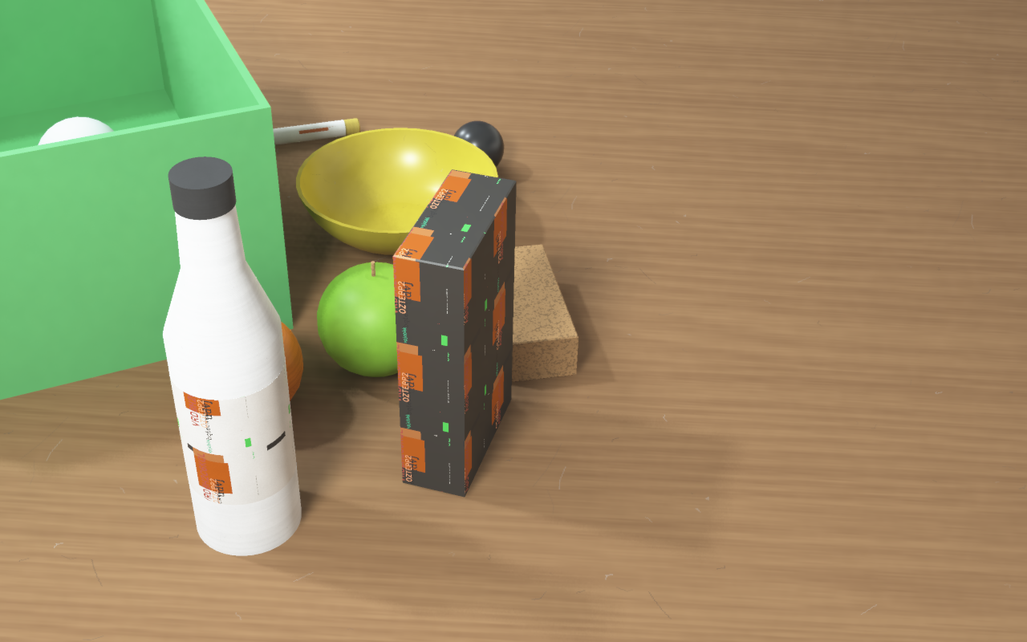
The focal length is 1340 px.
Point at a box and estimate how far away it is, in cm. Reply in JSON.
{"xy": [455, 329], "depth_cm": 71.7}
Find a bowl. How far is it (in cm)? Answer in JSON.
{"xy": [382, 182], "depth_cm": 105.0}
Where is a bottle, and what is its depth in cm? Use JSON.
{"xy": [228, 373], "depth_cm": 67.3}
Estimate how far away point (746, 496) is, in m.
0.797
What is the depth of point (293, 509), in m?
0.758
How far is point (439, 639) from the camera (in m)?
0.708
